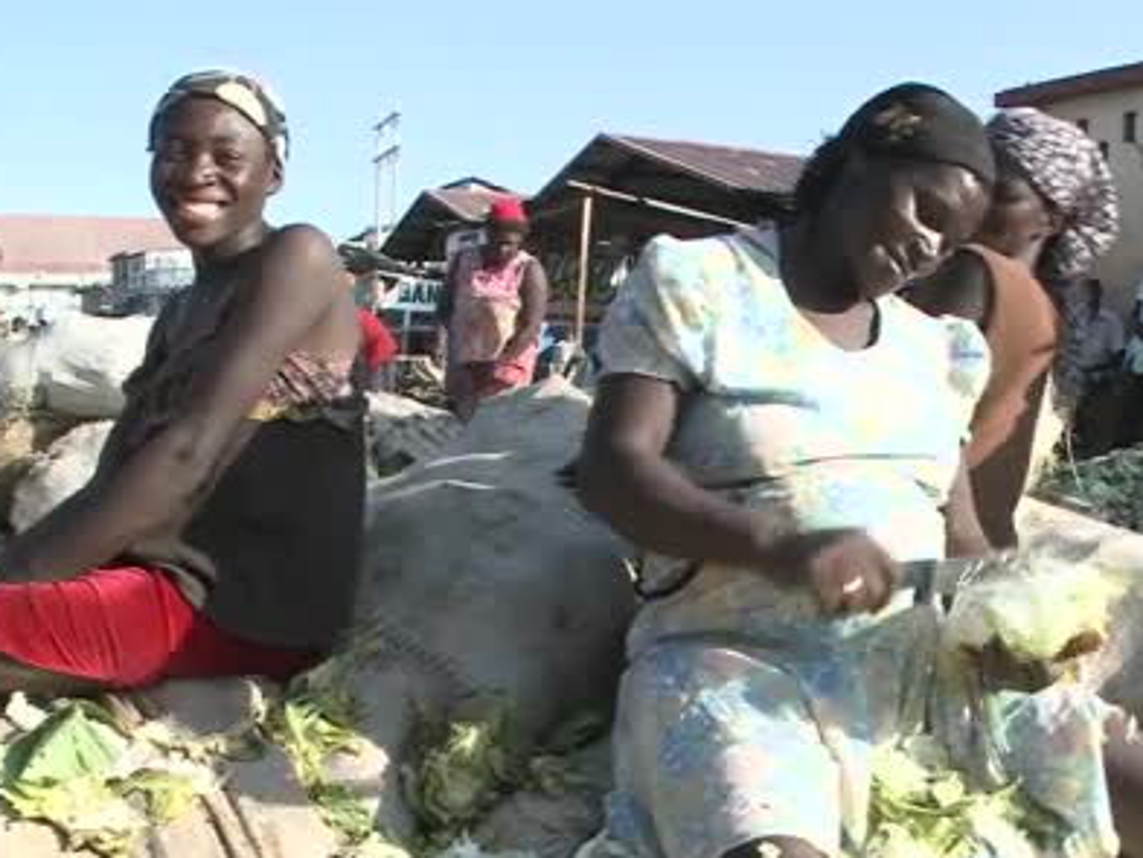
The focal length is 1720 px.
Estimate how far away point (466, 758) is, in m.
2.686
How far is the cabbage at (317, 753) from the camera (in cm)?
259.8
